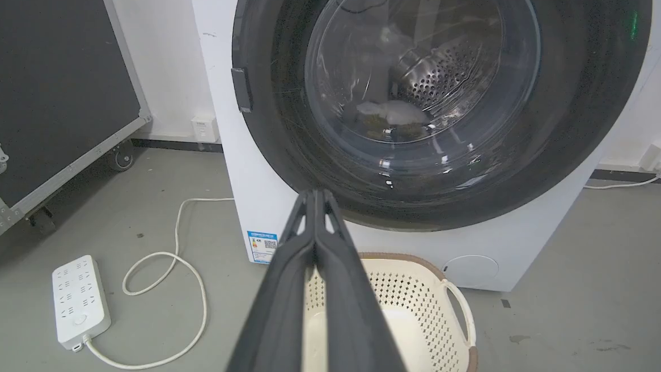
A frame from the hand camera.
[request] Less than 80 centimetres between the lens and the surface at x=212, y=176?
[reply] No.
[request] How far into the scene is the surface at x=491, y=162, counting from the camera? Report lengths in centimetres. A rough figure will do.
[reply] 41 centimetres.
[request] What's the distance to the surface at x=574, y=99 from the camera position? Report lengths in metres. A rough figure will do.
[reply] 0.33 metres.
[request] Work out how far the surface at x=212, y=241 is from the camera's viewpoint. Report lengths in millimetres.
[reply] 767 millimetres.
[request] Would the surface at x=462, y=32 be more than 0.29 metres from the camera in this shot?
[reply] Yes.
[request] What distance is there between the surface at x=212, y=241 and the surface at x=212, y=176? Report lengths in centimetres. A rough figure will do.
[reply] 34 centimetres.
